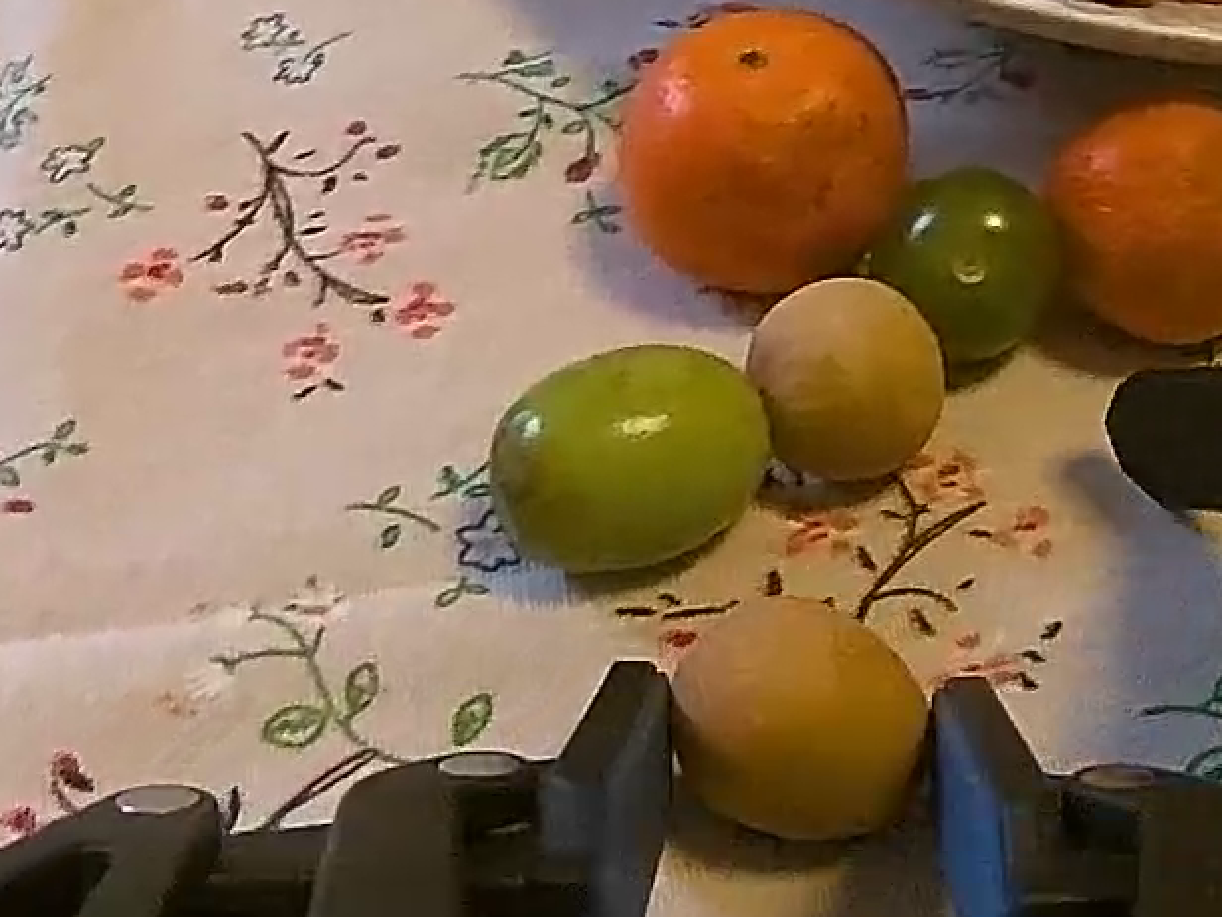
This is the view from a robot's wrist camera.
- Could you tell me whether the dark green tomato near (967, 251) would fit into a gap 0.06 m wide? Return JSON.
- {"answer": true}
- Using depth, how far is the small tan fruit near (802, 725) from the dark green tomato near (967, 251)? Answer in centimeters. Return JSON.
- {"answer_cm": 8.0}
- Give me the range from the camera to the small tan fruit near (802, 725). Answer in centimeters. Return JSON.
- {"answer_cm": 14.4}
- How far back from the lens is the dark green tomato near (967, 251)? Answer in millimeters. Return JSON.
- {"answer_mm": 201}
